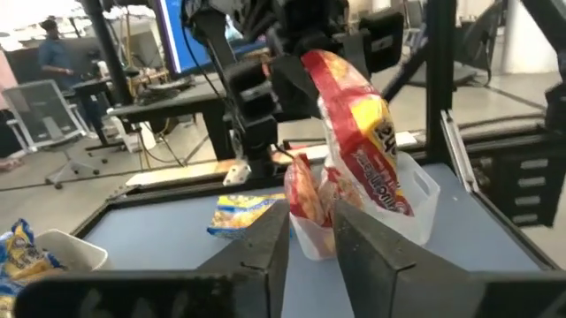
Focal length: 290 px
Which is farther from the spot the photo was taken from, the point at (x=87, y=113) or the point at (x=196, y=192)? Answer: point at (x=87, y=113)
Check the photo: how much farther is the point at (x=19, y=208) than the point at (x=340, y=214) in cm? Answer: 282.2
From this vantage point, how far off is the point at (x=314, y=82) in cm? Answer: 22.9
how far apart the point at (x=314, y=82) and the point at (x=196, y=192)
I need it in cm. Answer: 47.6
What depth does the camera see the point at (x=438, y=161) at in cm? Answer: 55.7
Say the depth of the point at (x=59, y=215). I need it in cm. Answer: 260.4
Not the pixel distance, the real one: how far is the point at (x=340, y=214) from the point at (x=19, y=208) in cm? Answer: 396.7
